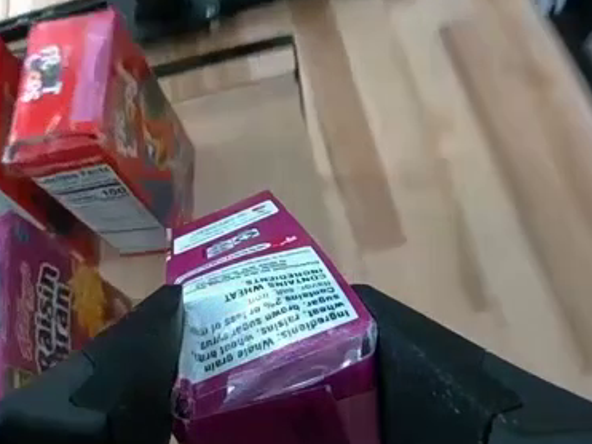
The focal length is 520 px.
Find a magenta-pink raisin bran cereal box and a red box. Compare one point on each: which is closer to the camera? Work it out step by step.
Magenta-pink raisin bran cereal box: pixel (276, 396), depth ≈ 8.6 cm
Red box: pixel (99, 142), depth ≈ 19.6 cm
Depths: 8.6 < 19.6
Closer to the camera: magenta-pink raisin bran cereal box
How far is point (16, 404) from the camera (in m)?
0.058
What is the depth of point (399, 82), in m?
0.490
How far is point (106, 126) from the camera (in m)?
0.203
